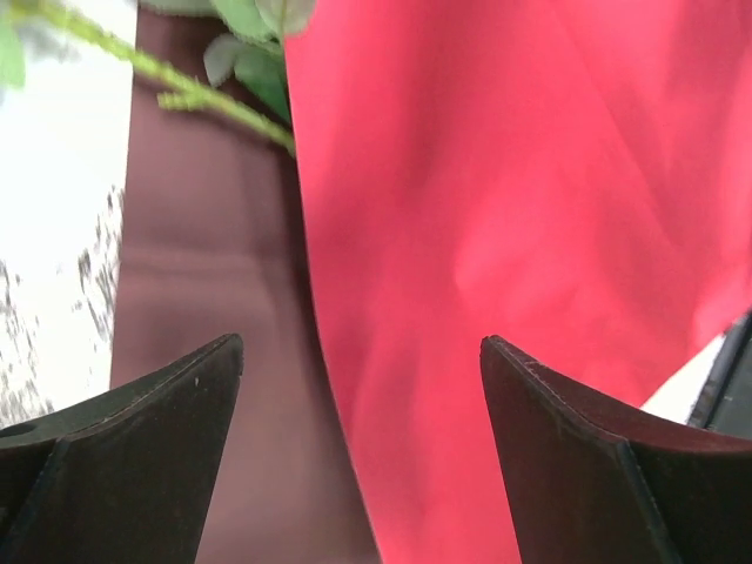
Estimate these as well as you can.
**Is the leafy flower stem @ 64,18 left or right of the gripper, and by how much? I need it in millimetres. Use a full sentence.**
Seen from the wrist camera, the leafy flower stem @ 64,18 is offset from the fingertips by 89 millimetres left.

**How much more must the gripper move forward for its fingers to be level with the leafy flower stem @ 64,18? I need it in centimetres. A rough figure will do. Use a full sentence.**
In the pointing direction, the distance still to close between the jaws and the leafy flower stem @ 64,18 is 7 centimetres.

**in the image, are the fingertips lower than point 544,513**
No.

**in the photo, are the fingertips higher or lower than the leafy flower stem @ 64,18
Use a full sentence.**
The fingertips are lower in the photo.

